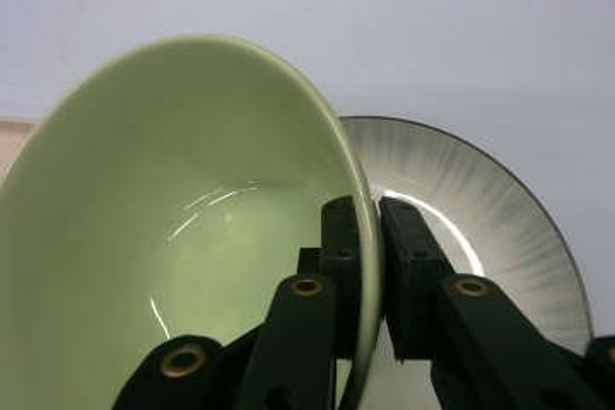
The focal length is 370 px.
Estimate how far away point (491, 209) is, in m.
0.163
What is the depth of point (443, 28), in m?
0.238
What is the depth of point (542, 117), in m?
0.197
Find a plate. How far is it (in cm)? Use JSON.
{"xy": [489, 221], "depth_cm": 16.3}
